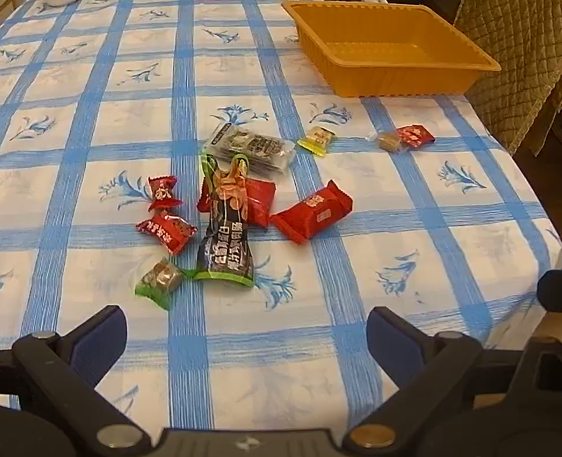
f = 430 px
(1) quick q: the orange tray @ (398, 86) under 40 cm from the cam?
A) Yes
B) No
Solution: B
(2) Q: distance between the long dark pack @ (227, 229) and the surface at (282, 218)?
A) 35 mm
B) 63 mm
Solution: B
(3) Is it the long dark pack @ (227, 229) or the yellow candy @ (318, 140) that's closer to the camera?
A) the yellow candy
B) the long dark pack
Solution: B
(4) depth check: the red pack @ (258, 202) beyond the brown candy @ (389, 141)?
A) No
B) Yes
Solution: A
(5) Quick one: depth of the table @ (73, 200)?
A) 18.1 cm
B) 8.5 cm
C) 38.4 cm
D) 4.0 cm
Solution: C
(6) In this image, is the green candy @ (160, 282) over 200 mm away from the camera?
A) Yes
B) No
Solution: A
